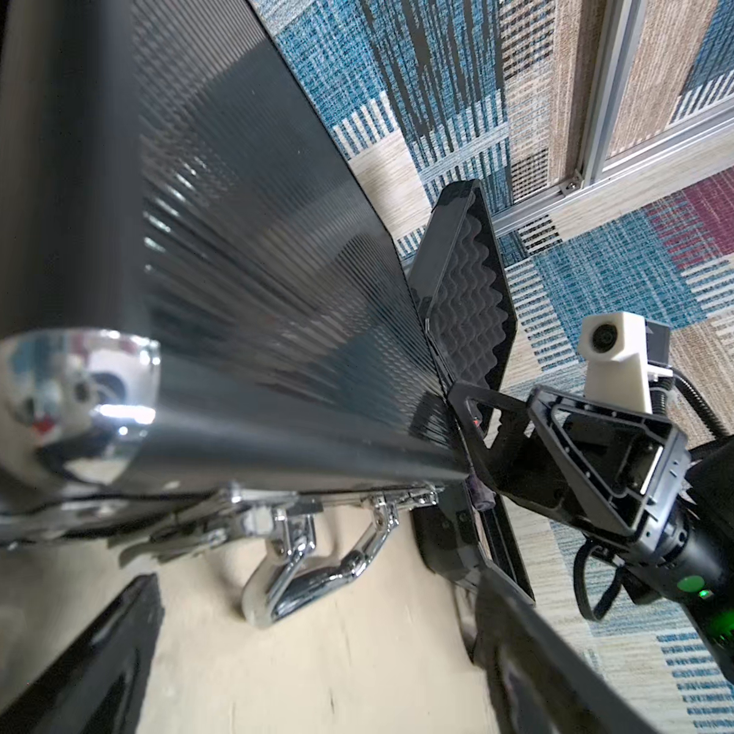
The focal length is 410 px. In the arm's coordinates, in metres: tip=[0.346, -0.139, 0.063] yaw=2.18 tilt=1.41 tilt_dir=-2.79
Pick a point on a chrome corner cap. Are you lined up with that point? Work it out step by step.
Chrome corner cap: pixel (25, 380)
Going straight down, the gripper lands at: (164, 623)
Error right in the picture ≈ -0.074 m
Error up in the picture ≈ 0.003 m
Picture right, in the arm's axes = (cos(yaw), sin(yaw)) = (cos(2.18), sin(2.18)) = (-0.572, 0.820)
Picture up, in the arm's axes = (-sin(yaw), cos(yaw)) = (-0.820, -0.572)
Move = error right · picture right + error up · picture up = -0.074 · (-0.572, 0.820) + 0.003 · (-0.820, -0.572) = (0.040, -0.062) m
Target = tip + move = (0.346, -0.139) + (0.040, -0.062) = (0.386, -0.201) m
Distance to move = √(0.040² + (-0.062)²) = 0.074 m
Lined up (within 0.02 m)? 0.074 ≥ 0.02, so no
